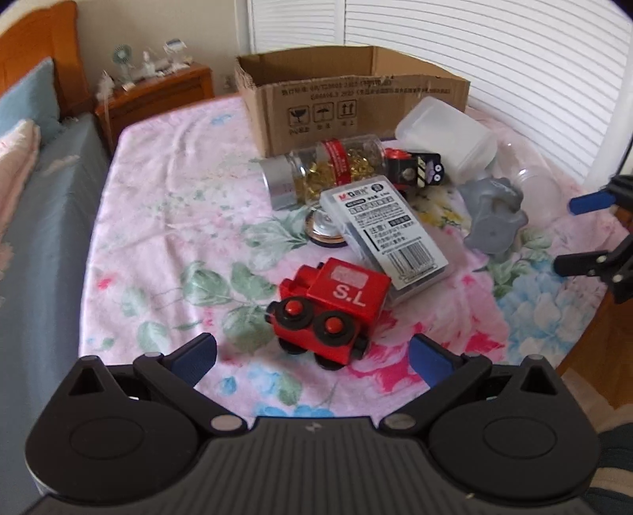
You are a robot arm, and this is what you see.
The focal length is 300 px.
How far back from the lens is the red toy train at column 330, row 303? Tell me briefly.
It's roughly 13.9 centimetres from the lens.
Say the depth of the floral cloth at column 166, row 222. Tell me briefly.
Maybe 22.2 centimetres.
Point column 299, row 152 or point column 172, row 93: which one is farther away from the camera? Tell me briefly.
It's point column 172, row 93.
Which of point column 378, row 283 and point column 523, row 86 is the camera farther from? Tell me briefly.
Point column 523, row 86, I'd say.
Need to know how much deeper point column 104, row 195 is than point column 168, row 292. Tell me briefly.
Roughly 7.9 centimetres.
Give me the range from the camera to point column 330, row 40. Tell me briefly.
Around 76.9 centimetres.
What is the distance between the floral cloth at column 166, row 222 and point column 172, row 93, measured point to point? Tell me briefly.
~100.4 centimetres
